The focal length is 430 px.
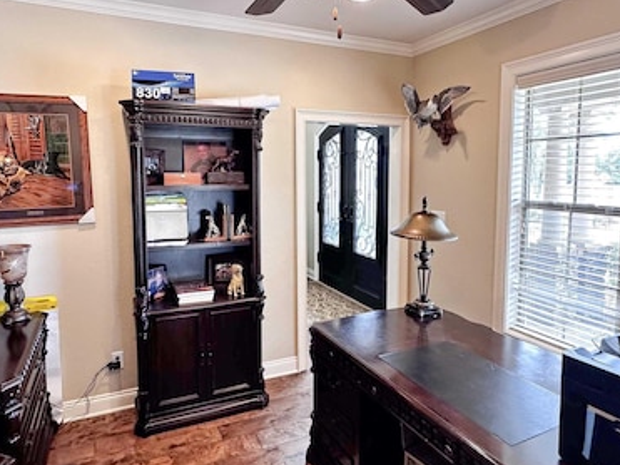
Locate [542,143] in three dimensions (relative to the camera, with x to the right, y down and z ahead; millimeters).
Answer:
(1409, -553, 2600)

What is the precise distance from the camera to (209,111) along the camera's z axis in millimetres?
2604

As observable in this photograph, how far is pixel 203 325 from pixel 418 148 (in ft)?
7.01

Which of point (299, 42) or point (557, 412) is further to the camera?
point (299, 42)

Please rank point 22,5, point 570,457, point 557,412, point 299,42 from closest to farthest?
point 570,457
point 557,412
point 22,5
point 299,42

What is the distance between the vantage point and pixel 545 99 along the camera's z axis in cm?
253

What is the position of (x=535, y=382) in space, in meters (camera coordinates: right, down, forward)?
(0.84, 0.55, 1.66)

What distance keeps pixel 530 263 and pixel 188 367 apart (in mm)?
2240

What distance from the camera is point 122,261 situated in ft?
9.21

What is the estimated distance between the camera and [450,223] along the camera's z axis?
321 centimetres

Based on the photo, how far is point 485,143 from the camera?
2877 mm

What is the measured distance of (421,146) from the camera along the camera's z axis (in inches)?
136

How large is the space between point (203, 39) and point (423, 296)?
7.08 ft

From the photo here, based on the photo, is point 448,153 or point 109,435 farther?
point 448,153

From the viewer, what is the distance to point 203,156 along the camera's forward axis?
2.96 metres

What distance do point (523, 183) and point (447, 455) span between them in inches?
74.3

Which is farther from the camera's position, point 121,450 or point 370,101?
point 370,101

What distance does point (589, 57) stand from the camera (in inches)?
88.0

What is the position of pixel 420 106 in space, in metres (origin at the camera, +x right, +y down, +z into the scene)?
(0.85, -0.98, 3.27)

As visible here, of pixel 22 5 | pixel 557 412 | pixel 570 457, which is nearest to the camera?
pixel 570 457

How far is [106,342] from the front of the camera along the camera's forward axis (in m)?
2.84

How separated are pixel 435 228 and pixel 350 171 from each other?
3.11m

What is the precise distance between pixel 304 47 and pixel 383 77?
0.71 m
